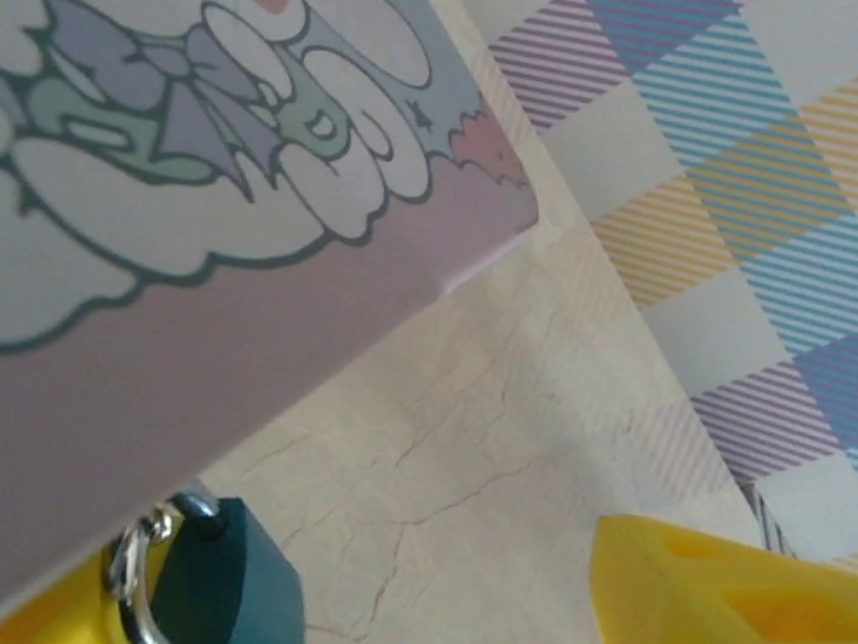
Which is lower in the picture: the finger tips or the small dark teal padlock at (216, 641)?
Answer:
The small dark teal padlock at (216, 641)
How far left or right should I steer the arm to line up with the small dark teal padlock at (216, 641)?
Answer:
Left by 2.0 centimetres
